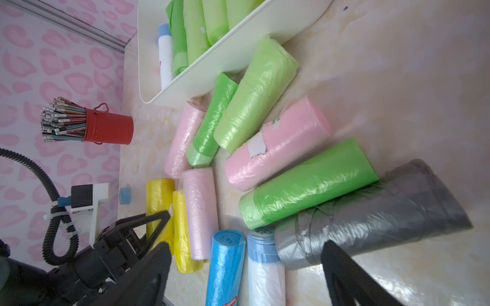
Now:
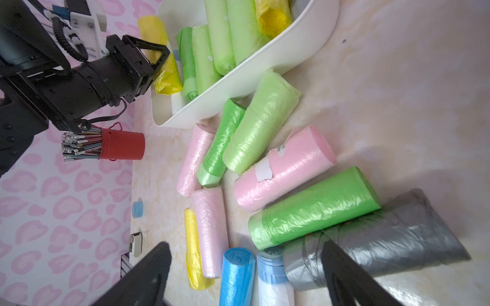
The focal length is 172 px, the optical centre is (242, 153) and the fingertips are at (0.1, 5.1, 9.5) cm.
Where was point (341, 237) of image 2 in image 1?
[337, 211]
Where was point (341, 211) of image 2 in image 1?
[337, 183]
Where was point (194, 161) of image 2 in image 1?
[184, 141]
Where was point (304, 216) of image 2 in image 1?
[298, 190]
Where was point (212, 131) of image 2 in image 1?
[204, 109]
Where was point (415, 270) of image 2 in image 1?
[413, 241]
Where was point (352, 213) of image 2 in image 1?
[349, 185]
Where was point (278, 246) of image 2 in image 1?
[269, 226]
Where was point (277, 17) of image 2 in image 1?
out of view
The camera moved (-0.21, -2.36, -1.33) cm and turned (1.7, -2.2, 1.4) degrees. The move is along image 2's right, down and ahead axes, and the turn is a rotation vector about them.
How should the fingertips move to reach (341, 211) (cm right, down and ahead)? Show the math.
Same point in image 1: (337, 183)
Lens distortion: small, but non-square pixels can throw off triangulation
Estimated depth ~ 16.4 cm
Right of the camera ~ 9.4 cm
Down from the camera ~ 5.1 cm
Offset = (right, down, depth) - fingertips = (9.4, 5.1, 16.4) - (0.1, 5.1, 9.5) = (9.3, 0.0, 6.9) cm
Is that point where the fingertips would close? no
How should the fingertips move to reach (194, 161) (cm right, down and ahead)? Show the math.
Same point in image 1: (184, 141)
Lens distortion: small
Corrected for the turn = (184, 141) rotated by (-1.7, 2.2, -1.4) degrees = (191, 148)
Shift in y = 148 - 161 = -13 px
Pixels from centre = 148 - 153 = -5 px
Depth = (focal length * move down - pixels from centre * move ahead) / shift = (172 * (-2.36) - (-5) * (-1.33)) / (-13) = (-405.92 - 6.65) / (-13) = -412.57 / (-13) = 31.7 cm
Right of the camera = (x - centre x) * depth / focal length = (194 - 242) * 31.7 / 172 = -8.8 cm
Down from the camera = (y - centre y) * depth / focal length = (161 - 153) * 31.7 / 172 = 1.5 cm
Offset = (right, down, depth) - fingertips = (-8.8, 1.5, 31.7) - (0.1, 5.1, 9.5) = (-8.9, -3.6, 22.2) cm
Is that point where the fingertips would close? no
